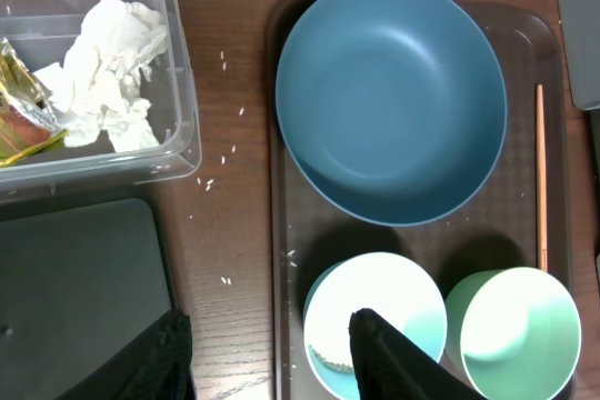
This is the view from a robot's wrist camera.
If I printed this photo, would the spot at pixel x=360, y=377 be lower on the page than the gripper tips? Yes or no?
yes
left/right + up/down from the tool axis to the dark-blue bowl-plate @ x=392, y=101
116 millimetres to the right, 7 millimetres up
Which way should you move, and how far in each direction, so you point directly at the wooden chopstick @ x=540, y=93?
278 millimetres to the right, 10 millimetres up
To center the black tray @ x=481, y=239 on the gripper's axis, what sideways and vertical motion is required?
208 millimetres to the right, 116 millimetres down
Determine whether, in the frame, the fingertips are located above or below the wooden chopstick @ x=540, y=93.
below
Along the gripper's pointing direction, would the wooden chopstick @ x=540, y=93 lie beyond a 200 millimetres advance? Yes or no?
yes
